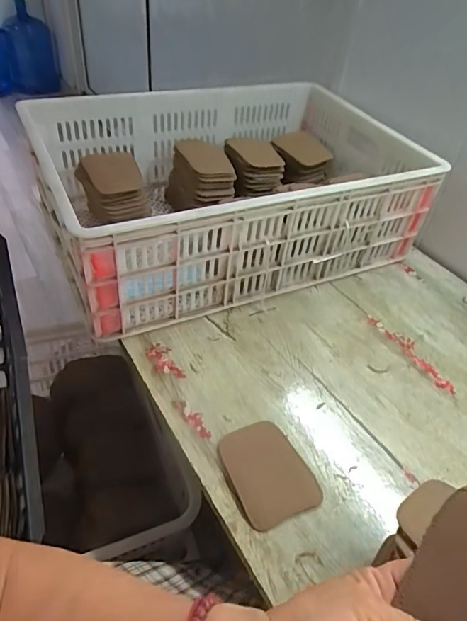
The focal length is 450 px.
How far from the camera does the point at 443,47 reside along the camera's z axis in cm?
114.1

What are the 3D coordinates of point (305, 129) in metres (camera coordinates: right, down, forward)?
(0.167, -0.420, 1.054)

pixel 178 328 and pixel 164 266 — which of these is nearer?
pixel 164 266

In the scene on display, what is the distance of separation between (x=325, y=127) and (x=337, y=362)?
0.56 metres

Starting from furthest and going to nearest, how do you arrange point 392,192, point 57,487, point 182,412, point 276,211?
point 57,487, point 392,192, point 276,211, point 182,412

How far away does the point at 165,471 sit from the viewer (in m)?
0.75

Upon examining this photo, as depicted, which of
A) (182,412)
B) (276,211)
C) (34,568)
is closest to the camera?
(34,568)

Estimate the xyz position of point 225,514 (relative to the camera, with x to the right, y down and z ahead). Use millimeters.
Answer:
(-8, 217, 481)

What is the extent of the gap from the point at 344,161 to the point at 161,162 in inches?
15.43

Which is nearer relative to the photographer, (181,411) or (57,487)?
(181,411)

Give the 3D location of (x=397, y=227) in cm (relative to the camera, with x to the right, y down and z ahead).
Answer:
(28.8, -14.6, 79.9)

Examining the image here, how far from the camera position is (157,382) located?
0.60m

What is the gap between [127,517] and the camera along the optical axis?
0.70m

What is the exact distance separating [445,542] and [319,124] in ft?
2.95

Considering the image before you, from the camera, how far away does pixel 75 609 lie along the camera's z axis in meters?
0.28

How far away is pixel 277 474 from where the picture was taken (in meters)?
0.51

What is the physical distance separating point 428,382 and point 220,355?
0.30 m

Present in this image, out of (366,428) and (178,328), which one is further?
(178,328)

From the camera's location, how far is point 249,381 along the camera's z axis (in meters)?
0.62

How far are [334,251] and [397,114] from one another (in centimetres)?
76.4

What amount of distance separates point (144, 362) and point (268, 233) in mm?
253

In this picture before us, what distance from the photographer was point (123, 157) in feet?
2.88

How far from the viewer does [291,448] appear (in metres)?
0.53
